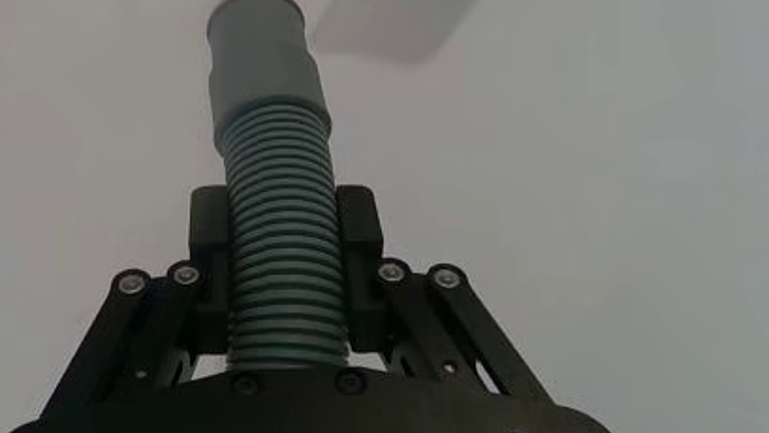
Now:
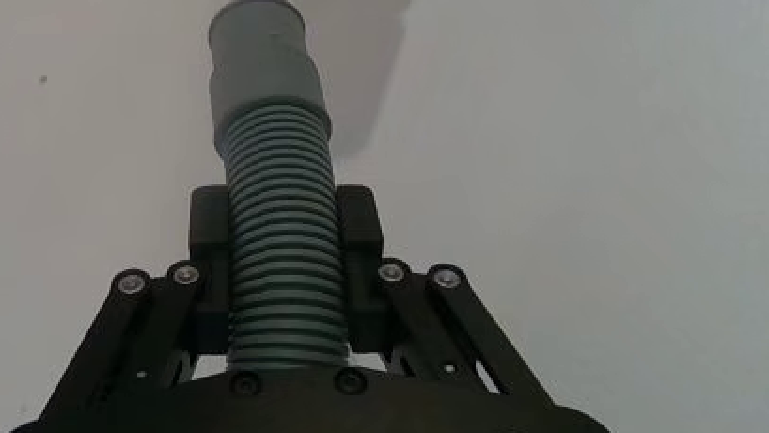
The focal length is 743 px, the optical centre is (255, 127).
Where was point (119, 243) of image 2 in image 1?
[211, 179]
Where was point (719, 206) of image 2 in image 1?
out of view
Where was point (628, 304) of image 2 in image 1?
[739, 313]
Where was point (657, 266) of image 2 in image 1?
out of view
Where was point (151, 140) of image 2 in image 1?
hidden
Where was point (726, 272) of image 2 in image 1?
out of view
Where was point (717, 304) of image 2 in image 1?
out of view
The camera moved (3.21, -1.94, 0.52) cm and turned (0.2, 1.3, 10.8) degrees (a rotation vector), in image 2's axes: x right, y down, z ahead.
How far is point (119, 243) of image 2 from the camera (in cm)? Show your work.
Same point in image 1: (211, 179)
Lens distortion: small
With the camera's turn undone = (211, 179) rotated by (-0.2, -1.3, -10.8) degrees = (205, 191)
Disparity in x = 205 - 119 = 86 px
Pixels from centre = 205 - 255 = -50 px
Depth = (focal length · move right - pixels from centre · move ahead) / disparity = (743 · 3.21 - (-50) · 0.52) / 86 = (2385.03 - (-26)) / 86 = 2411.03 / 86 = 28.0 cm
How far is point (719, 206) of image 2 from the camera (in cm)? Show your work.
Same point in image 1: out of view, so can't triangulate
Depth by eye ≈ 18.5 cm
